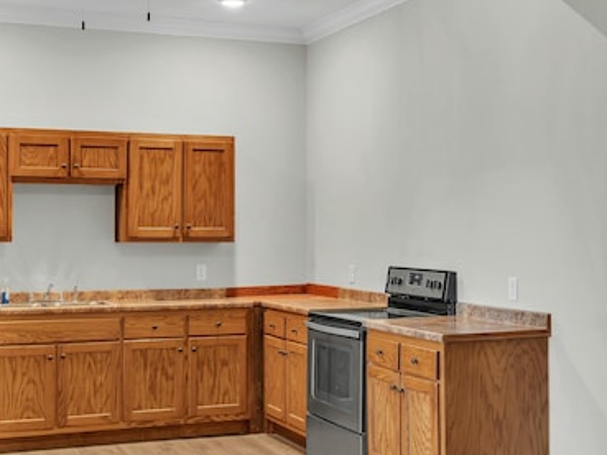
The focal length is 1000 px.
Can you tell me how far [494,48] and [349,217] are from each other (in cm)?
190

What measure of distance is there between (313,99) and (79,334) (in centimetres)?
242

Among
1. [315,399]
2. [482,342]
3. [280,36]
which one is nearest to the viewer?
[482,342]

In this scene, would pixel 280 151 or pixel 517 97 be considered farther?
pixel 280 151

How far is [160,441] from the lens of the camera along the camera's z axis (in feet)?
21.0

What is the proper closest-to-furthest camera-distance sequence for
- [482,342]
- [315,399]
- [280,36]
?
[482,342], [315,399], [280,36]

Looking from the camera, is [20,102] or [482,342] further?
[20,102]

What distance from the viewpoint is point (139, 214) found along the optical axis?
260 inches

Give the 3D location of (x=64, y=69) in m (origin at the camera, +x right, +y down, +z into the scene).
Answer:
(-1.59, -1.05, 6.65)

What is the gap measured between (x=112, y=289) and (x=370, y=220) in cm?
183

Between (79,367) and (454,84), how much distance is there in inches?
111

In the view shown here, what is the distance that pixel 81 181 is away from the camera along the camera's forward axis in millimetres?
6527

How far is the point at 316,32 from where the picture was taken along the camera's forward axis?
706 cm

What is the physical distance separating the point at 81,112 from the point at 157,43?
0.73m

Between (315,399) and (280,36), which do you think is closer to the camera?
(315,399)

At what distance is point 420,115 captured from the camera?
5.81 m

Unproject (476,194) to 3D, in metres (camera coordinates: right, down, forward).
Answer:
(0.91, -0.17, 5.27)

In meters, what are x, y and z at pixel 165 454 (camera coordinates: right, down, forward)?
(-0.84, 1.37, 6.04)

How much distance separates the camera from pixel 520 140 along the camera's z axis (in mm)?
4926

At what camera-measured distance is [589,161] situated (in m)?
4.46

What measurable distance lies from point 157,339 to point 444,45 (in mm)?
2552

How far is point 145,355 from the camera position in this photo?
20.7 feet

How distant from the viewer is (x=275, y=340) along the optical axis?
642cm
